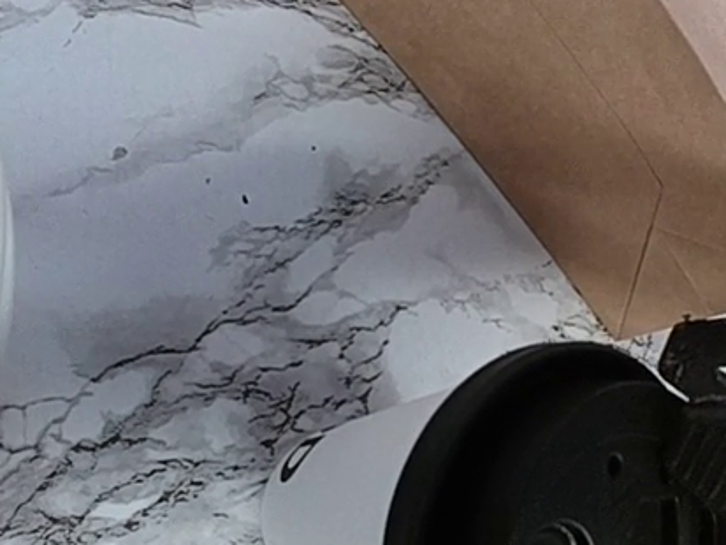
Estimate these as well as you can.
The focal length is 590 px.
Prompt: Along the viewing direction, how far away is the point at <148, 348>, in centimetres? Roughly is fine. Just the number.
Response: 18

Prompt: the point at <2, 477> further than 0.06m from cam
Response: yep

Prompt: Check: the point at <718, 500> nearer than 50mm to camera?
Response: nope

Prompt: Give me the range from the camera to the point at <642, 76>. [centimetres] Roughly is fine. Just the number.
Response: 21

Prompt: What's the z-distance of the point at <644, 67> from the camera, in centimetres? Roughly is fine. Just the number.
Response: 20

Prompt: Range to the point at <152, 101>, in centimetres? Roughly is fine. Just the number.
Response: 21

